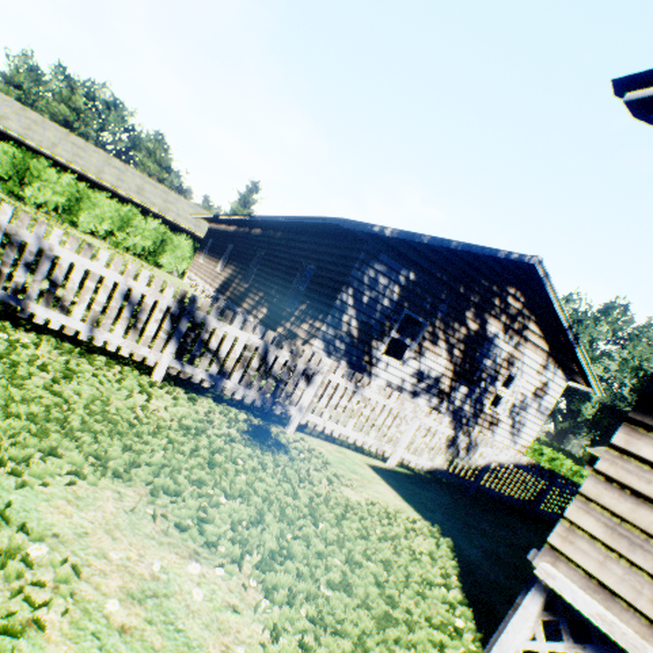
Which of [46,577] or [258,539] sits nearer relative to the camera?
[46,577]

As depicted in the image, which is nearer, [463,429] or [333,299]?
[463,429]

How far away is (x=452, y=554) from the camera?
5450 millimetres

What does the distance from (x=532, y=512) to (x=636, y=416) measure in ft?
28.6

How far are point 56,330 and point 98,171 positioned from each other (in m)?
28.6

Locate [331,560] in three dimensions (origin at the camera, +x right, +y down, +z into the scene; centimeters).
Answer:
(5, 219, 390)

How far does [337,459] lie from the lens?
730 cm

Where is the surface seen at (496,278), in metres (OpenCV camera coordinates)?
(5.09, -1.37, 13.99)

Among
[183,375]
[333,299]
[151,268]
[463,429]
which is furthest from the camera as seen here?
[151,268]

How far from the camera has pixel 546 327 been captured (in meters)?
15.5

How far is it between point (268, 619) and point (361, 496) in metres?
3.53

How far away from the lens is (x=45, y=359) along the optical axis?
4981 mm

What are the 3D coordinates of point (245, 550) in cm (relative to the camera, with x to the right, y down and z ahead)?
(-66, 181, 329)

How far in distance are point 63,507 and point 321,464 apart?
4.25m

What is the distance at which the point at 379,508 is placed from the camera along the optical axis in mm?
5920

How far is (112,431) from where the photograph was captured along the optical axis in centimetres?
400

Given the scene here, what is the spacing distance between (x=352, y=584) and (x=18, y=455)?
2944mm

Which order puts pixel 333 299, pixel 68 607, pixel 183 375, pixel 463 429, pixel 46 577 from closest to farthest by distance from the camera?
1. pixel 68 607
2. pixel 46 577
3. pixel 183 375
4. pixel 463 429
5. pixel 333 299

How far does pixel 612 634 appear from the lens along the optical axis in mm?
3000

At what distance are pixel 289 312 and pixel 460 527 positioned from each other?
832 cm

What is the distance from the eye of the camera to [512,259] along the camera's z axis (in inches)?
555

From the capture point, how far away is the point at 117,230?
2791cm

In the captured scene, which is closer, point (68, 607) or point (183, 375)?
point (68, 607)
